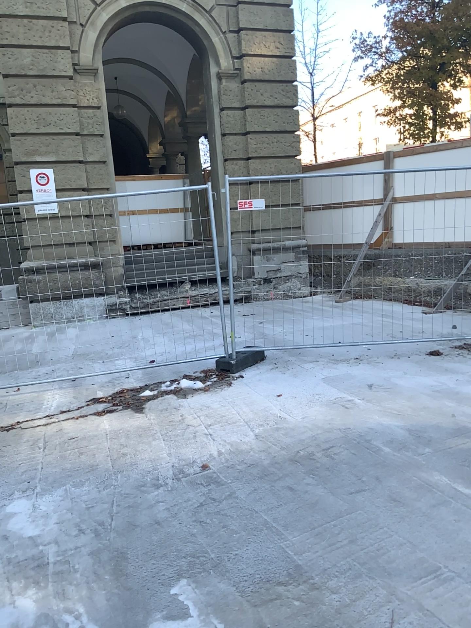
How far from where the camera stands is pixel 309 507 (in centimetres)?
276

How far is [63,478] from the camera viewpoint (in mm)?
3385

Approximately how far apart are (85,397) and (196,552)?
2.80 meters

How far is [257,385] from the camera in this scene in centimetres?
498

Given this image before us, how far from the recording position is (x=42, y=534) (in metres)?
2.76

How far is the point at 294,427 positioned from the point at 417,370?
5.59 ft

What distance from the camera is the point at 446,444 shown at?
10.8 ft

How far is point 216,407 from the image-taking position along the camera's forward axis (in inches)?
176

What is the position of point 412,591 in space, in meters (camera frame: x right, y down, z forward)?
(0.70, 1.13, 2.06)

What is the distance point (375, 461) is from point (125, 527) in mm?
1513

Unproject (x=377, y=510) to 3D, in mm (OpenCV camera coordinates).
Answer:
(729, 1034, 2648)

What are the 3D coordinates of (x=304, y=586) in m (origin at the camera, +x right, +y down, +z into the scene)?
(0.29, 1.17, 2.17)

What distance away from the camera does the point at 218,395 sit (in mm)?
4797

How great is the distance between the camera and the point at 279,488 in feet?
9.84

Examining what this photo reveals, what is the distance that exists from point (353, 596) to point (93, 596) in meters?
1.10

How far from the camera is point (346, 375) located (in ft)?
16.3

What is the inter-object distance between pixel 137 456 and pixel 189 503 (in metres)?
0.80
